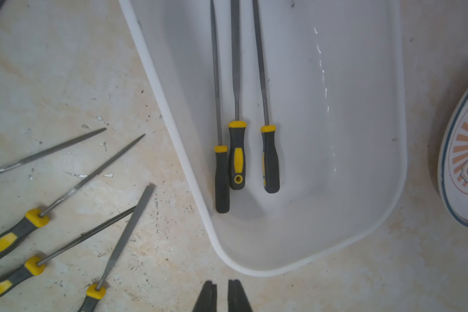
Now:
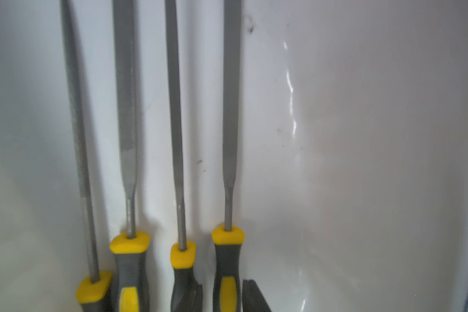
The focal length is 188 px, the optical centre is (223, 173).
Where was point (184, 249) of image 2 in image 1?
[267, 122]
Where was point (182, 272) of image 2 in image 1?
[267, 132]
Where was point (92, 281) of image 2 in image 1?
[219, 144]
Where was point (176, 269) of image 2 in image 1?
[264, 132]
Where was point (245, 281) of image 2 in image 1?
on the gripper
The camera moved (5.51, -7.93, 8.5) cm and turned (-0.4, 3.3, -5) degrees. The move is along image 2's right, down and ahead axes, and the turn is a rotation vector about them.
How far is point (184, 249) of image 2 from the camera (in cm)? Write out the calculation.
In image 1: (267, 122)
Lens distortion: small, but non-square pixels can throw off triangulation
Depth by eye ≈ 9.6 cm
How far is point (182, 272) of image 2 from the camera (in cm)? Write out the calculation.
In image 1: (267, 132)
Lens distortion: small, but non-square pixels can throw off triangulation
Depth by eye ≈ 9.4 cm
